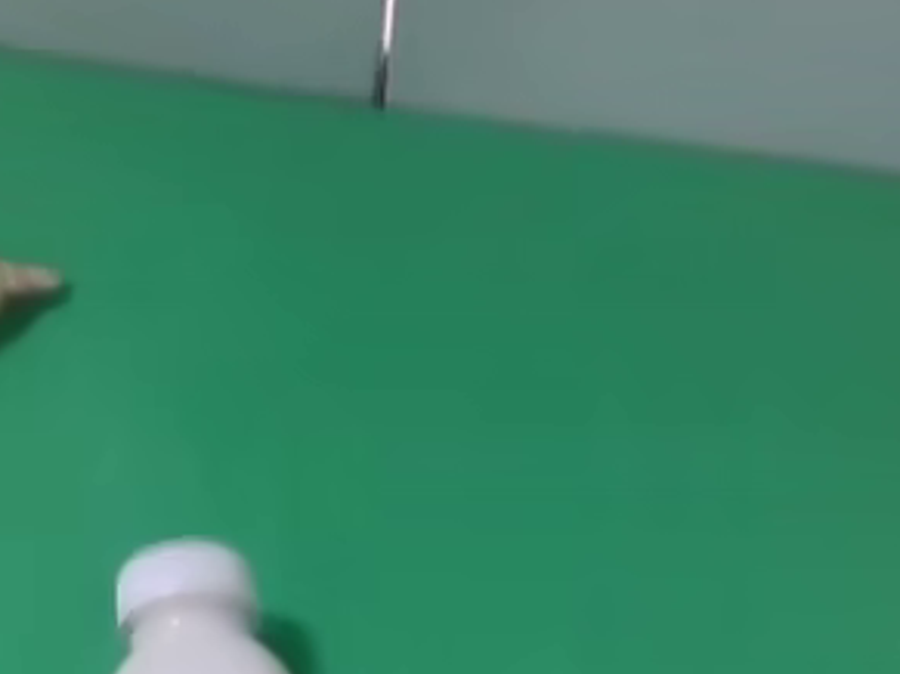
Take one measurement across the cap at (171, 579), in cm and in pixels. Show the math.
Real span ≈ 3.7 cm
Opposite edges: (118, 585), (248, 572)
Span in pixels = sqrt((248 - 118)^2 + (585 - 572)^2) = 131 px
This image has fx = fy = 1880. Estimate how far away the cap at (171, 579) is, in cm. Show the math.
Depth = focal length * real span / span in pixels = 1880 * 3.7 / 131 = 53.1 cm
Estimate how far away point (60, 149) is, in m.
0.655
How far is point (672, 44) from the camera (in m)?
0.610
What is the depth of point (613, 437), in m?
0.595
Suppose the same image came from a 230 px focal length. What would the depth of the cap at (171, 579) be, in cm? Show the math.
Depth = focal length * real span / span in pixels = 230 * 3.7 / 131 = 6.5 cm
